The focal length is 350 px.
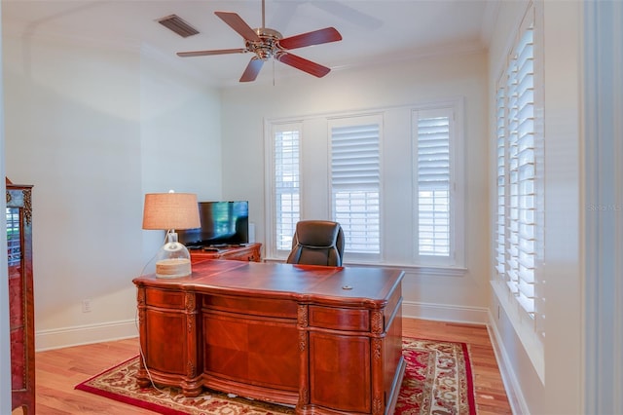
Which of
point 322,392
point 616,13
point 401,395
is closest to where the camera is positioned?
point 616,13

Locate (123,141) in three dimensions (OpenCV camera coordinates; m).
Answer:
(-1.92, -0.67, 3.52)

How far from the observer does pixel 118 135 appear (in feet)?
11.5

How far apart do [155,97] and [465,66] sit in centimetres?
339

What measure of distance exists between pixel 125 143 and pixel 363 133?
2.62 m

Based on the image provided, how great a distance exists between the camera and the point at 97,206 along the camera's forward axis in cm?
340

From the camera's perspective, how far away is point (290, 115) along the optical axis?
4.52 metres

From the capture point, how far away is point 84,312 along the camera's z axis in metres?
3.35

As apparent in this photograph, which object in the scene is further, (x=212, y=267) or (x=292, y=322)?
(x=212, y=267)

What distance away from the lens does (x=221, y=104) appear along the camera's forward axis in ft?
16.1

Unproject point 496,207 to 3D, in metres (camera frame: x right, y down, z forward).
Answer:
(1.68, 0.00, 3.13)

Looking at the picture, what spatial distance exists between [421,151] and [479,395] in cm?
246

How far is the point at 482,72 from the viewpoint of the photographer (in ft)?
12.0

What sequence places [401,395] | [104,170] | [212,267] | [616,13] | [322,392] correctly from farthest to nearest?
[104,170], [212,267], [401,395], [322,392], [616,13]

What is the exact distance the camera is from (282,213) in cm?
464

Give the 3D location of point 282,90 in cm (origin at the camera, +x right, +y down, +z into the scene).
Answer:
(-38, -155, 455)

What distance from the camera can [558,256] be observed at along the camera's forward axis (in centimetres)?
61

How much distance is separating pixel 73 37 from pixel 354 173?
3180 mm

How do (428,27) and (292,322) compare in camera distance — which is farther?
(428,27)

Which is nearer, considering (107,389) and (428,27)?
(107,389)

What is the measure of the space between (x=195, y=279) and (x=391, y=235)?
7.83 feet

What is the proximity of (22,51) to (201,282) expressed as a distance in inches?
110

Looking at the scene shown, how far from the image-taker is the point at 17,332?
6.48 ft
